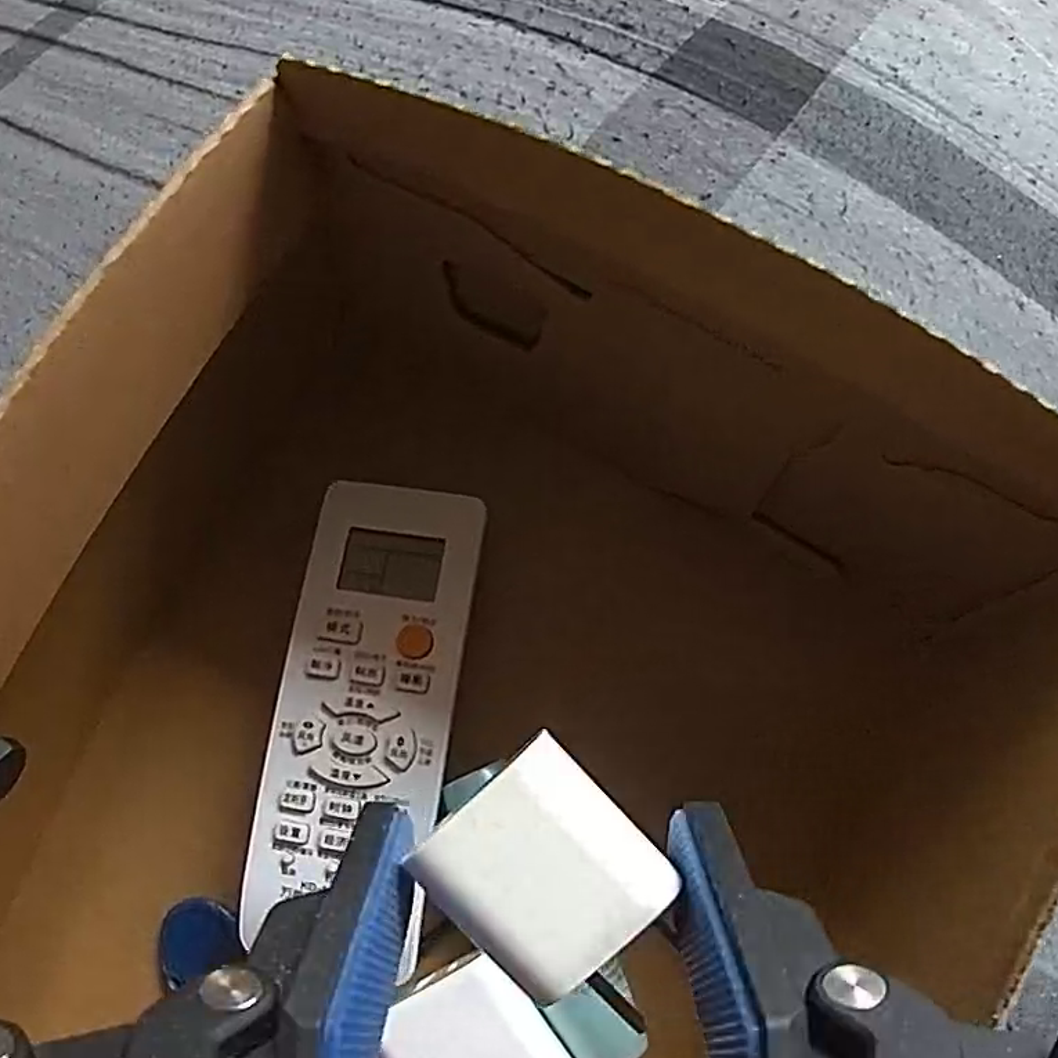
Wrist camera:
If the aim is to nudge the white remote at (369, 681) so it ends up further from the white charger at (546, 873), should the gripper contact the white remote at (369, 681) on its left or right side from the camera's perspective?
right

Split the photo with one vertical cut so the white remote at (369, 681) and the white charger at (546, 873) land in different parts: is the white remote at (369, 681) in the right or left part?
left

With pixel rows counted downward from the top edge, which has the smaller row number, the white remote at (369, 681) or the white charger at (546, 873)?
the white remote

